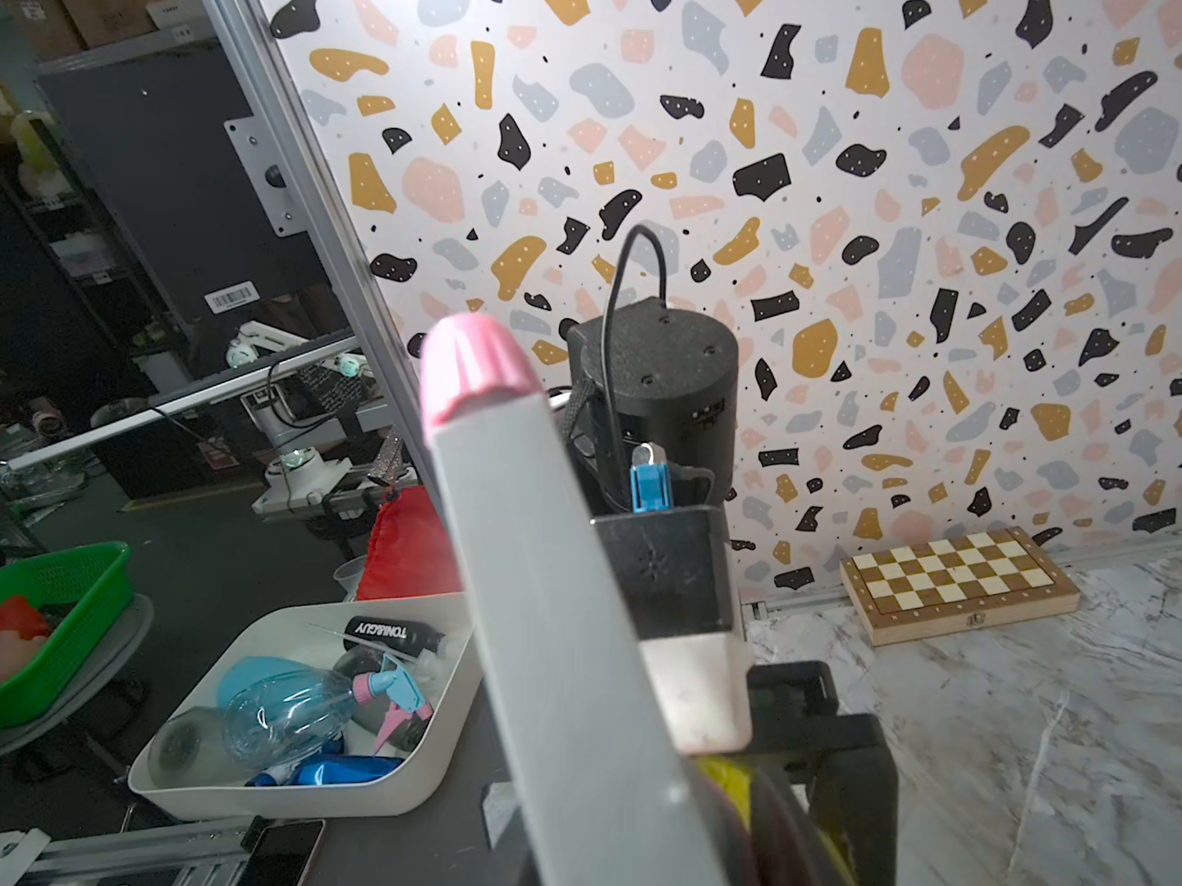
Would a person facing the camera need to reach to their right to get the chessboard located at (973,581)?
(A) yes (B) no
B
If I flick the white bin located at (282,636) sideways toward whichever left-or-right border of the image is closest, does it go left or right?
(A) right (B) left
B
